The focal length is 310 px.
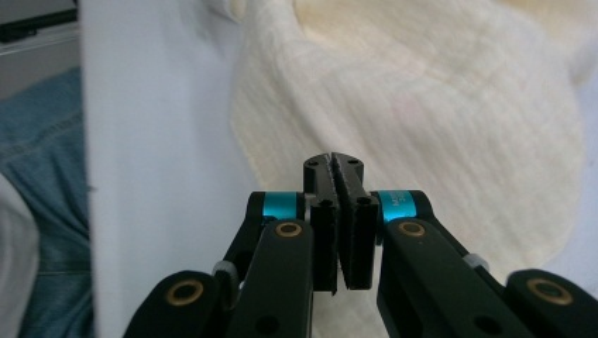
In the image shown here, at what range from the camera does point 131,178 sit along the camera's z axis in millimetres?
155

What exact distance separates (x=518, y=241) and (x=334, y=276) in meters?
0.098

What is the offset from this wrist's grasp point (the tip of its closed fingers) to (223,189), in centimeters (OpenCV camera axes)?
(-4.5, 0.4, 3.6)

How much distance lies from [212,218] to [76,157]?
199 millimetres

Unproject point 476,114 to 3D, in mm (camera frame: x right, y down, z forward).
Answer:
(89, -27, 152)

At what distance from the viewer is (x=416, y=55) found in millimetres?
177

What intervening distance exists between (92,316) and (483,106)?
0.297 metres

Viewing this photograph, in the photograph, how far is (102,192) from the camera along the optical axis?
0.153m

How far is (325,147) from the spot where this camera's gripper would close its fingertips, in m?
0.028

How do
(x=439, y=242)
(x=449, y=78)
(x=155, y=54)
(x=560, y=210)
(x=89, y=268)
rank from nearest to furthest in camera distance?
1. (x=439, y=242)
2. (x=560, y=210)
3. (x=449, y=78)
4. (x=155, y=54)
5. (x=89, y=268)

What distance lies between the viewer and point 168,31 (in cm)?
20.2

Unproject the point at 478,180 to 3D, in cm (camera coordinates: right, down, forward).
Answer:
(8.4, 0.6, 14.2)

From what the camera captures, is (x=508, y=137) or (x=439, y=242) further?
(x=508, y=137)

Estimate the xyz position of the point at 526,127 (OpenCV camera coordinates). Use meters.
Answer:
(0.114, -0.021, 0.152)

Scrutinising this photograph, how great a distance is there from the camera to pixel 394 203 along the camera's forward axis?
0.080m

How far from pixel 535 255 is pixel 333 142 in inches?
3.80

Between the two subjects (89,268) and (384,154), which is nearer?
(384,154)

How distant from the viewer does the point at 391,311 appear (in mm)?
69

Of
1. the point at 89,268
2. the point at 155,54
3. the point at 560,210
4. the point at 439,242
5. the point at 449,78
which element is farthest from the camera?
the point at 89,268

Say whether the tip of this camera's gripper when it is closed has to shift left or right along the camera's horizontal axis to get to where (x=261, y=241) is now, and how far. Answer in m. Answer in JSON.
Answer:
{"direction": "left", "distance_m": 0.017}

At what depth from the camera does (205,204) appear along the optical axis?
0.146m

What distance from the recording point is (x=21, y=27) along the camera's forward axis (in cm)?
117.6

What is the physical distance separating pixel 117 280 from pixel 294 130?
102 mm

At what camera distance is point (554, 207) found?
0.135 meters

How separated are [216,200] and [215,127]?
0.042 meters

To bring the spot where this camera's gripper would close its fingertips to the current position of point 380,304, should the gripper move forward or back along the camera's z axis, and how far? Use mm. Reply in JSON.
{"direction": "back", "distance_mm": 37}

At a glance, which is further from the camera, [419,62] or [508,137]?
[419,62]
